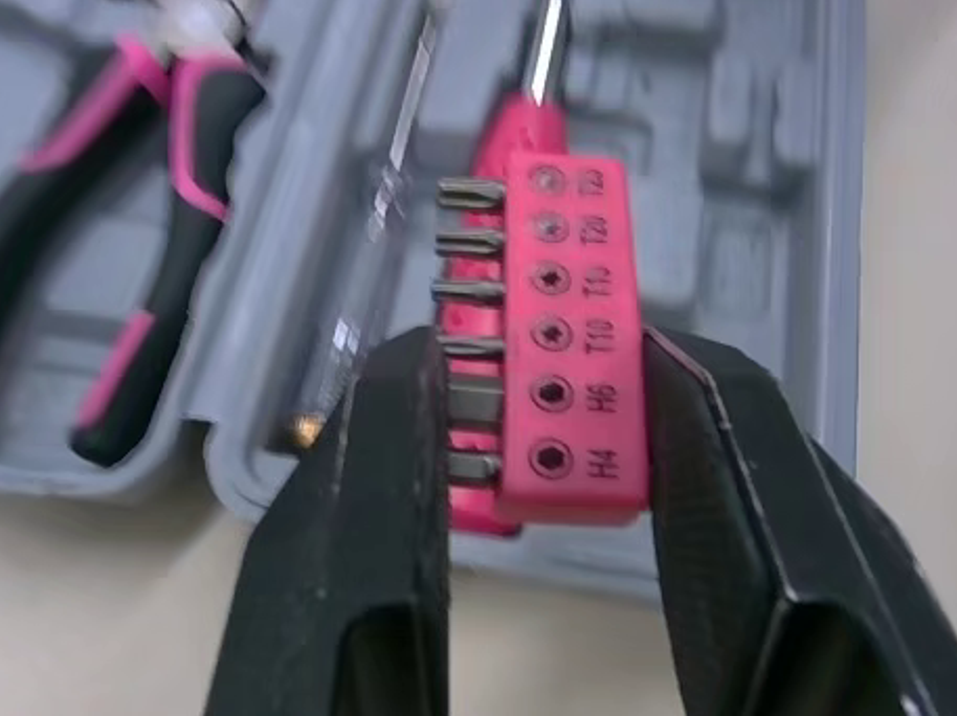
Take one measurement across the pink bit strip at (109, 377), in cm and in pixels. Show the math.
Actual span ≈ 2.6 cm
Endpoints: (84, 425), (145, 313)
Apparent span = √((145 - 84)² + (425 - 313)²) = 128 px
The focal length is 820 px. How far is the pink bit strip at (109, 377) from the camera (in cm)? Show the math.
Depth = focal length · actual span / apparent span = 820 · 2.6 / 128 = 16.7 cm
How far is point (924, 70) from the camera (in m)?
0.226
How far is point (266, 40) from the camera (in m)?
0.193
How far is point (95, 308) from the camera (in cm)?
18.2
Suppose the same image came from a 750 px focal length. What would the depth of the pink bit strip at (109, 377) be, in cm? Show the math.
Depth = focal length · actual span / apparent span = 750 · 2.6 / 128 = 15.2 cm
